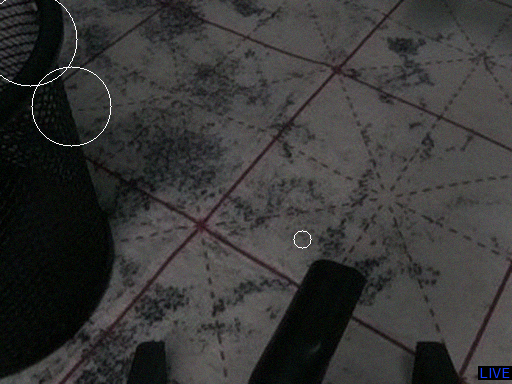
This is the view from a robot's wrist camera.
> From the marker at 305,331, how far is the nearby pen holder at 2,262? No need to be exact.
around 0.09 m
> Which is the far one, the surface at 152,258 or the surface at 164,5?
the surface at 164,5
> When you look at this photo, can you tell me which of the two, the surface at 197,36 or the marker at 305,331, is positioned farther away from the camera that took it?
the surface at 197,36
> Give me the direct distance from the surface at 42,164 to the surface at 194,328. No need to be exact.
around 0.08 m
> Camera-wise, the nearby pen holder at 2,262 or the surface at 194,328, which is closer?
the nearby pen holder at 2,262
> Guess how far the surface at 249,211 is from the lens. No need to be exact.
around 0.23 m
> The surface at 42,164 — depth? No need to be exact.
around 0.16 m
